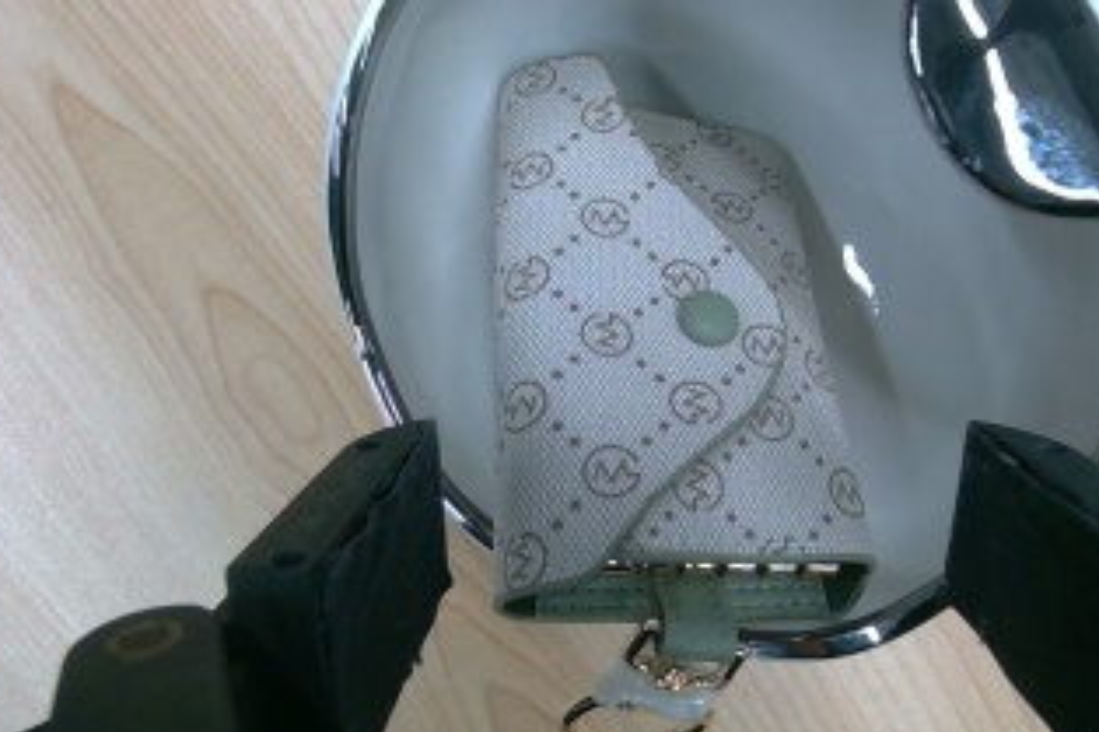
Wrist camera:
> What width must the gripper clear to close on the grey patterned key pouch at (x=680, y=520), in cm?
Maybe 5.8 centimeters.
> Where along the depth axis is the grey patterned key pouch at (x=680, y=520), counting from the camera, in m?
I'd say 0.116 meters.
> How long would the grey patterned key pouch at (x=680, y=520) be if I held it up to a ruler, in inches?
It comes to about 4.6 inches.
